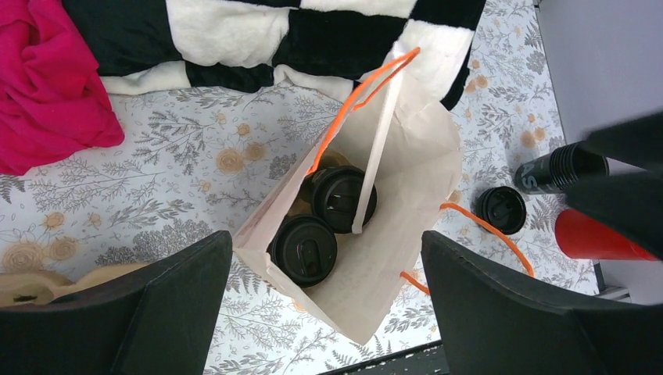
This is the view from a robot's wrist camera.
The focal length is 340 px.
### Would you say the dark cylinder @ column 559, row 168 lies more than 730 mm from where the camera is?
No

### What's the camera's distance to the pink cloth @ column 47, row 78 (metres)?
About 0.390 m

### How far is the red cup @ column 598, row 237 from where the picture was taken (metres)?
About 0.623 m

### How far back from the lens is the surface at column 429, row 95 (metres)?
About 0.320 m

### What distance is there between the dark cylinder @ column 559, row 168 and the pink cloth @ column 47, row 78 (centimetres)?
About 75.6 cm

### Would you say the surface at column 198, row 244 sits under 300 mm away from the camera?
Yes

